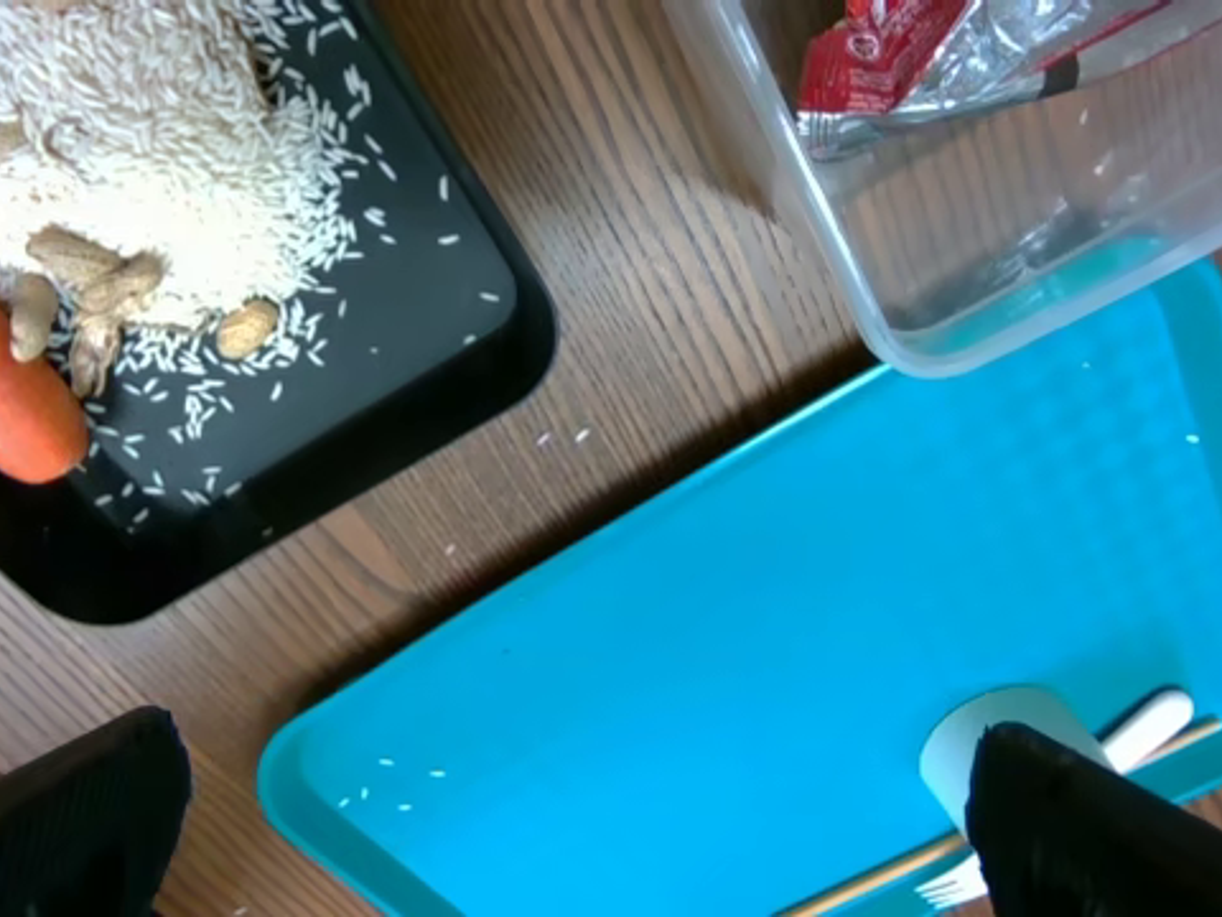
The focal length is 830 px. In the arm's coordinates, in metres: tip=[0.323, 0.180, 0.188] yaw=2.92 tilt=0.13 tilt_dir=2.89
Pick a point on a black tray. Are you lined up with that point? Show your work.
Black tray: pixel (439, 352)
Going straight down, the gripper lands at: (504, 299)
Gap right in the image ≈ -0.022 m
Gap up in the image ≈ -0.018 m
Image right, in the arm's axes = (cos(yaw), sin(yaw)) = (cos(2.92), sin(2.92)) = (-0.976, 0.220)
Image up, in the arm's axes = (-sin(yaw), cos(yaw)) = (-0.220, -0.976)
Move = gap right * image right + gap up * image up = -0.022 * (-0.976, 0.220) + (-0.018) * (-0.220, -0.976) = (0.025, 0.013) m
Target = tip + move = (0.323, 0.180) + (0.025, 0.013) = (0.348, 0.193) m
Length of the move = sqrt(0.025^2 + 0.013^2) = 0.028 m
Lined up (within 0.02 m)? 0.028 >= 0.02, so no
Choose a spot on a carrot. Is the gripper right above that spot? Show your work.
Carrot: pixel (3, 398)
Going straight down, the gripper lands at: (504, 299)
Gap right in the image ≈ -0.146 m
Gap up in the image ≈ -0.019 m
Image right, in the arm's axes = (cos(yaw), sin(yaw)) = (cos(2.92), sin(2.92)) = (-0.976, 0.220)
Image up, in the arm's axes = (-sin(yaw), cos(yaw)) = (-0.220, -0.976)
Move = gap right * image right + gap up * image up = -0.146 * (-0.976, 0.220) + (-0.019) * (-0.220, -0.976) = (0.147, -0.014) m
Target = tip + move = (0.323, 0.180) + (0.147, -0.014) = (0.470, 0.166) m
Length of the move = sqrt(0.147^2 + (-0.014)^2) = 0.148 m
Lined up (within 0.02 m)? 0.148 >= 0.02, so no
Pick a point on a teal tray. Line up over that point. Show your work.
Teal tray: pixel (632, 747)
Going straight down, the gripper lands at: (504, 299)
Gap right in the image ≈ 0.051 m
Gap up in the image ≈ -0.204 m
Image right, in the arm's axes = (cos(yaw), sin(yaw)) = (cos(2.92), sin(2.92)) = (-0.976, 0.220)
Image up, in the arm's axes = (-sin(yaw), cos(yaw)) = (-0.220, -0.976)
Move = gap right * image right + gap up * image up = 0.051 * (-0.976, 0.220) + (-0.204) * (-0.220, -0.976) = (-0.005, 0.210) m
Target = tip + move = (0.323, 0.180) + (-0.005, 0.210) = (0.318, 0.390) m
Length of the move = sqrt((-0.005)^2 + 0.210^2) = 0.210 m
Already lined up (within 0.02 m)? 0.210 >= 0.02, so no
